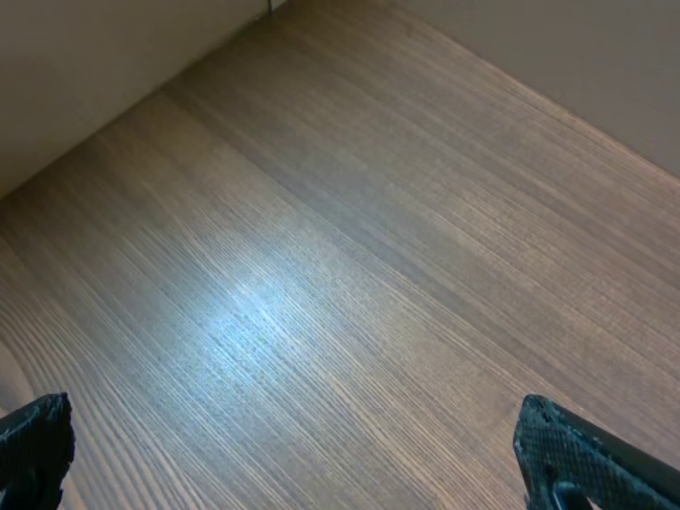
Q1. Find the distance between pixel <653, 74> and the camera.
A1. The range from the camera to pixel <653, 74> is 0.429 m.

Q2. Find the real distance, not the image one, between pixel <97, 65> and pixel <27, 489>.
A2. Pixel <97, 65> and pixel <27, 489> sit about 0.467 m from each other.

Q3. What is the range offset of pixel <97, 65> behind pixel <286, 384>?
A3. From the viewpoint, pixel <97, 65> is farther than pixel <286, 384> by approximately 0.060 m.

Q4. distance from pixel <37, 150> to pixel <516, 325>?
A4. The direct distance between pixel <37, 150> and pixel <516, 325> works out to 0.492 m.

Q5. Checking: how far is pixel <516, 325> from my camera right now?
A5. Along the camera's viewing axis, pixel <516, 325> is 0.408 m out.

